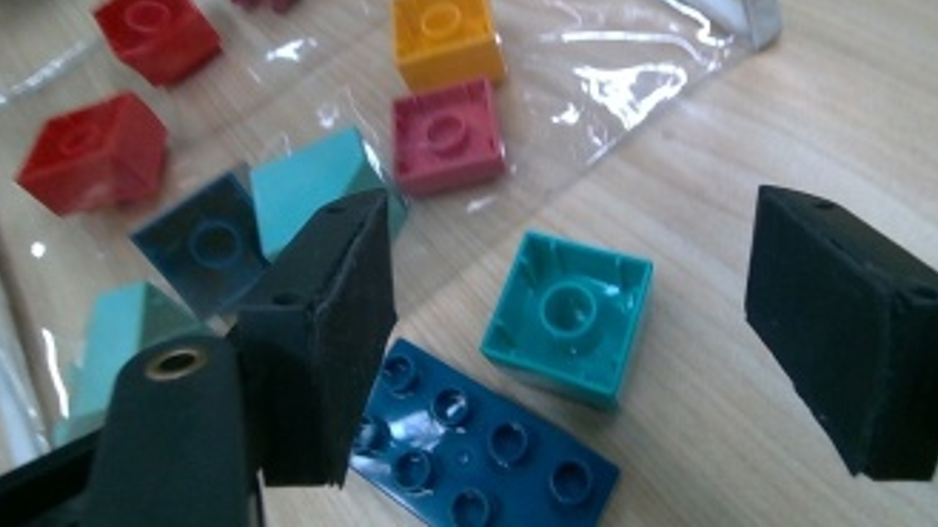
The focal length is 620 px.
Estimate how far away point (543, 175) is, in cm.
18.5
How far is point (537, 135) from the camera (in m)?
0.193
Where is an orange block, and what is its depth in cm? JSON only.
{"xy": [446, 27], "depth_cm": 20.1}
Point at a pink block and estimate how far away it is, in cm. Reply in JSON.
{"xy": [449, 135], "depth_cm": 18.8}
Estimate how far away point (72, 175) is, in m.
0.188
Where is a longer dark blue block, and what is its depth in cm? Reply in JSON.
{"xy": [486, 454], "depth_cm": 14.0}
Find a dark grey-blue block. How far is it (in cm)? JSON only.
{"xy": [206, 240], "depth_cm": 17.2}
